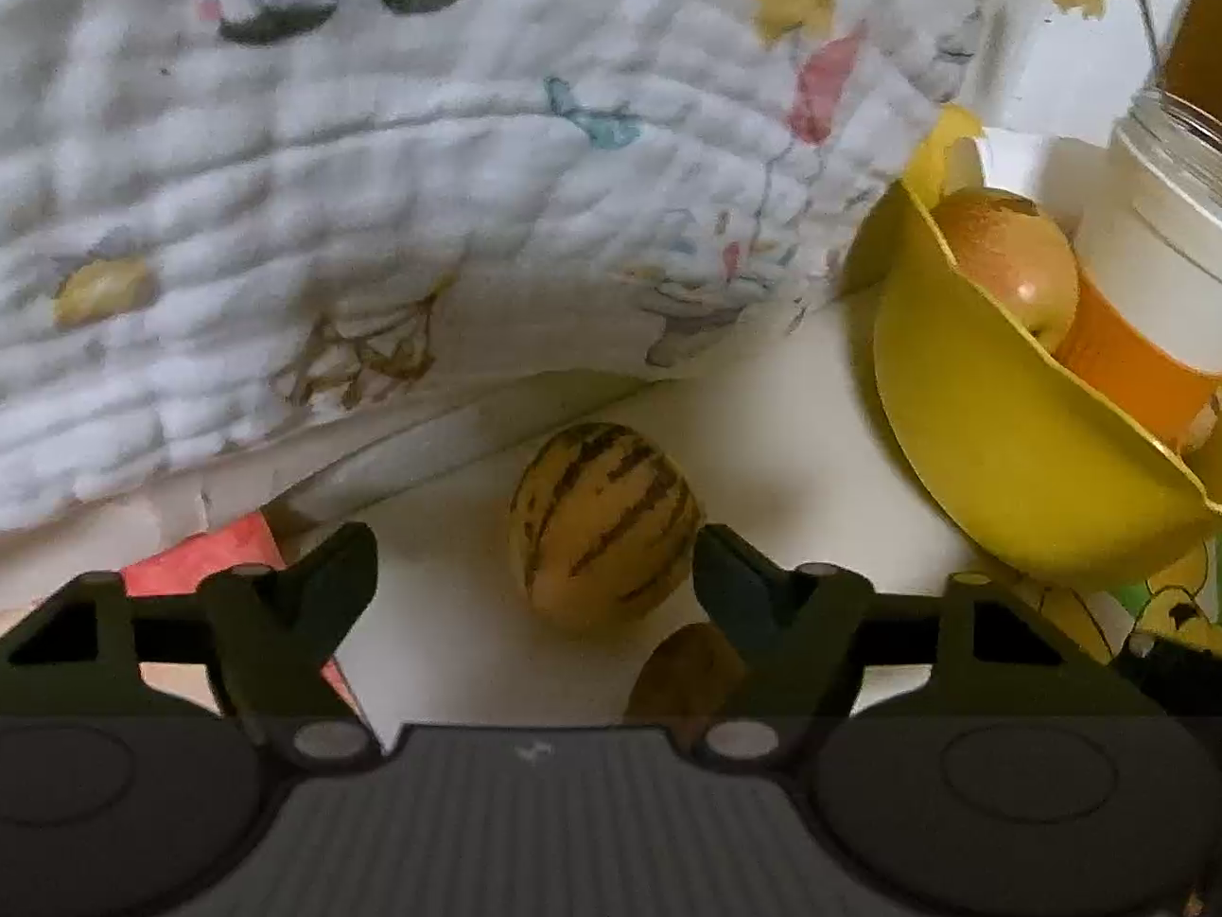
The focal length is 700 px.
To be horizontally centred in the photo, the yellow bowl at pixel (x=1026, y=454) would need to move left.
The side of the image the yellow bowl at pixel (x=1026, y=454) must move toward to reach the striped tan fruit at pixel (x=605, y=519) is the left.
